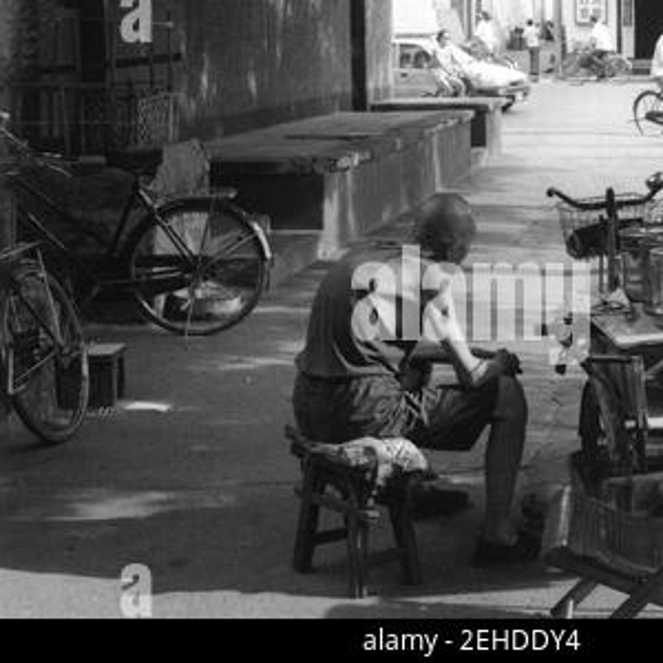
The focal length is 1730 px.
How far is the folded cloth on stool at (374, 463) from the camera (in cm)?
505.9
